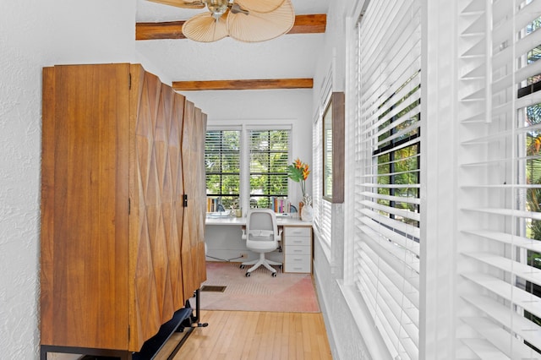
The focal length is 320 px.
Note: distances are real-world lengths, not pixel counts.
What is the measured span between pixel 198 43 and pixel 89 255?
2.80m

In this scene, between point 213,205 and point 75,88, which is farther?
point 213,205

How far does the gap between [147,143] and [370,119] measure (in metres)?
1.20

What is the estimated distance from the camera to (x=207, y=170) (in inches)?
211

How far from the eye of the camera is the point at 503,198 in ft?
2.12

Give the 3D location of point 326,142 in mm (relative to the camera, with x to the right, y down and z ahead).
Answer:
(551, -369, 3150)

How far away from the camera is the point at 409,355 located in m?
0.90

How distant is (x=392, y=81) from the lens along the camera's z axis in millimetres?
1184

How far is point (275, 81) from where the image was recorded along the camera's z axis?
4.90 meters

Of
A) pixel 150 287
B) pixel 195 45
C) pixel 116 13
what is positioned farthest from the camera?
pixel 195 45

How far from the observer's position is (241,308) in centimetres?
328

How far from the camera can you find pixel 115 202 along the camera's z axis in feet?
5.58

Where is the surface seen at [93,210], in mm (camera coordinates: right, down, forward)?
(-942, 164, 1709)

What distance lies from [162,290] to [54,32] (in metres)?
1.64

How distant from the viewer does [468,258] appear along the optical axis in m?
0.68

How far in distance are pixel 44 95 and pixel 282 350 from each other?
2341mm

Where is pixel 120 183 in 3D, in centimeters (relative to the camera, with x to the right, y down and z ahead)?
(-79, 2, 170)

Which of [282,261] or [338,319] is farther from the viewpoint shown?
[282,261]

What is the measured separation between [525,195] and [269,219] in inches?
153

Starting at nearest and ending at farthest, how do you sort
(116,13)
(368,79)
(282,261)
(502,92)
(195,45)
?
1. (502,92)
2. (368,79)
3. (116,13)
4. (195,45)
5. (282,261)

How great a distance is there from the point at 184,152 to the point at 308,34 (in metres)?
2.06

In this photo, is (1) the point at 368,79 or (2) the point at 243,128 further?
(2) the point at 243,128

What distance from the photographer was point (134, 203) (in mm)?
1707
